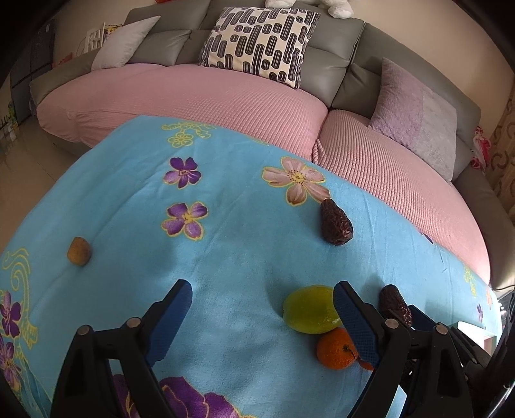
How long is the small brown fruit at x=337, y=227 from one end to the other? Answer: 1.7 inches
